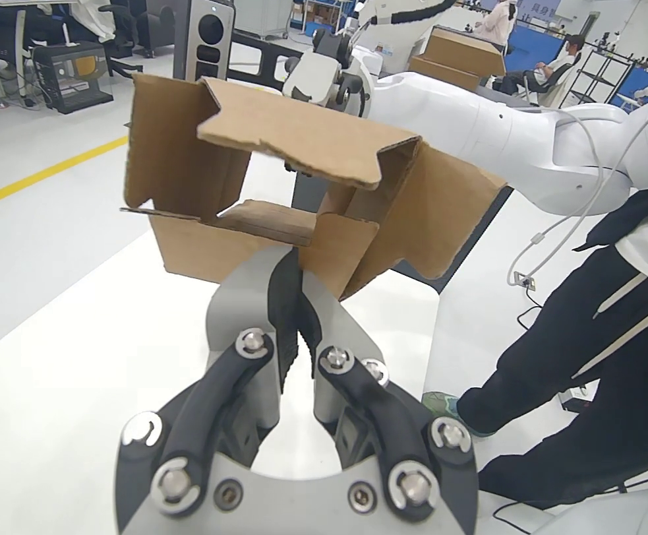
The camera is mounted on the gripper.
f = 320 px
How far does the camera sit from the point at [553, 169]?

0.34 m

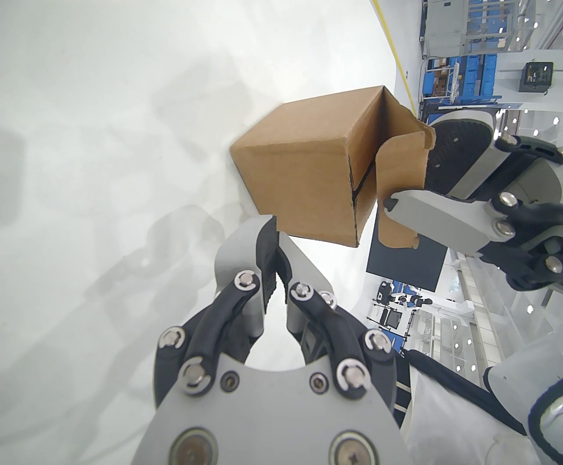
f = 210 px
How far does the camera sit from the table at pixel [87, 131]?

0.08 m

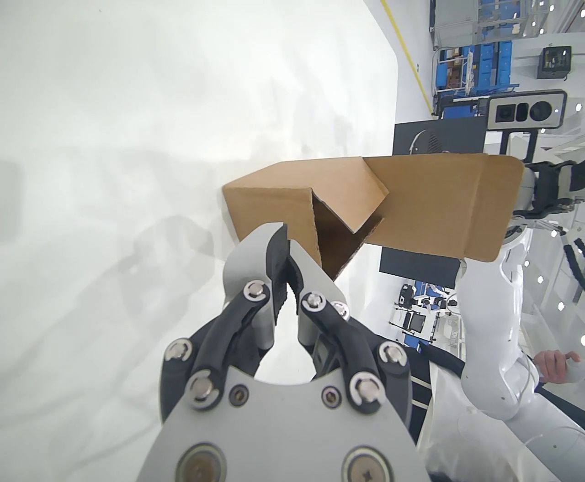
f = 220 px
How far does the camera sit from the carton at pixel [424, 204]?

0.16 m

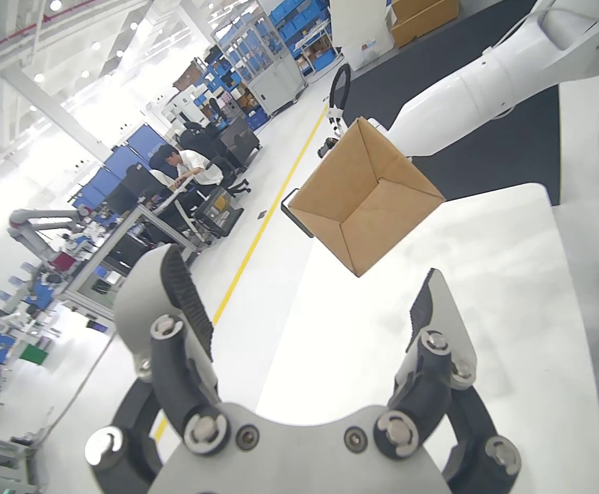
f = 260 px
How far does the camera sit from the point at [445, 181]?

1.17 m

